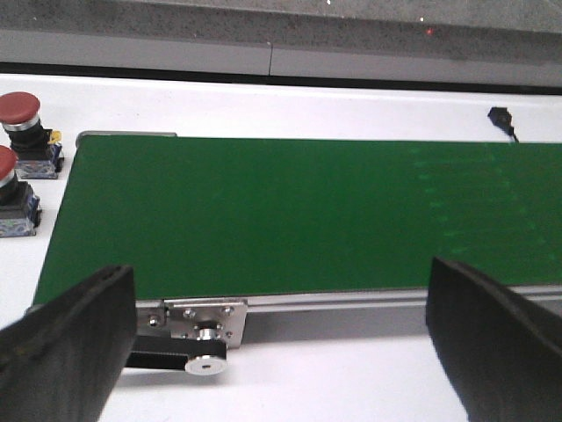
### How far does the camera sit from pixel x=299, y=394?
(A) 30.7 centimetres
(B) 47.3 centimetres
A

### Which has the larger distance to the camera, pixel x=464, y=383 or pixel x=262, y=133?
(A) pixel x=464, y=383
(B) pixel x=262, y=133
B

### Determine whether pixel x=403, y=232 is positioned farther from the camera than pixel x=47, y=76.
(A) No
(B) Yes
A

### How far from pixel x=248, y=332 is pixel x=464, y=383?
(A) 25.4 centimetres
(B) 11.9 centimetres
A

